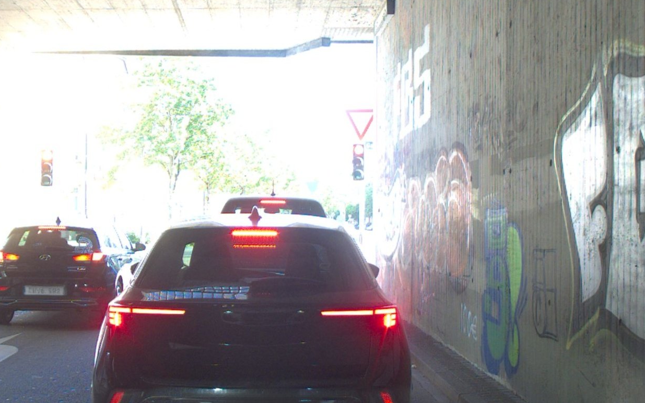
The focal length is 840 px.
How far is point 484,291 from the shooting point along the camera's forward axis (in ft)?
27.5

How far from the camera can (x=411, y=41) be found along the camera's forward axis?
481 inches

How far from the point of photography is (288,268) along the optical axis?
443 cm

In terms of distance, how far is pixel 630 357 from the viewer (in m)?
5.11

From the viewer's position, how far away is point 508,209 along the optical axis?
298 inches

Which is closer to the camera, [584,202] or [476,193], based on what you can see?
[584,202]

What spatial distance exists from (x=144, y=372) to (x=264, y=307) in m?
0.70

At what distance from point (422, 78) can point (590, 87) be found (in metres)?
5.81

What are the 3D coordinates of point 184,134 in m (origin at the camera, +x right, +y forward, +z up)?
(-8.95, 54.60, 4.11)

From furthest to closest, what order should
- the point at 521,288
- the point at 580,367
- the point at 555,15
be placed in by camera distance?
the point at 521,288
the point at 555,15
the point at 580,367

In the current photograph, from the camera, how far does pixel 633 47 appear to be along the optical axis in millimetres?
5099

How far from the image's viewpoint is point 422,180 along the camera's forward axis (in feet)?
37.7

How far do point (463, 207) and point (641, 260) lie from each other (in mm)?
4336

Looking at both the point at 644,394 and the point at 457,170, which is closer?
the point at 644,394

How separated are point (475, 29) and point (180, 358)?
18.2 feet

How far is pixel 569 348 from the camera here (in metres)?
6.10

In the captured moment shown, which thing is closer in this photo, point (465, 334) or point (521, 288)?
point (521, 288)

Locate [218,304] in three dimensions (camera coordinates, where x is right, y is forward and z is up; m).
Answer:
(-0.52, 4.20, -0.49)

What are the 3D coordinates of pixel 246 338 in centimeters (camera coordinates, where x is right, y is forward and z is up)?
(-39, 431, -67)

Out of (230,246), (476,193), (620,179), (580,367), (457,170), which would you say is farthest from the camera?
(457,170)

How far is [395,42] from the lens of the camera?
1383 cm

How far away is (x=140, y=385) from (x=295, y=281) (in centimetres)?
95

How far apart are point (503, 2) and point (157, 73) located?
4793 centimetres
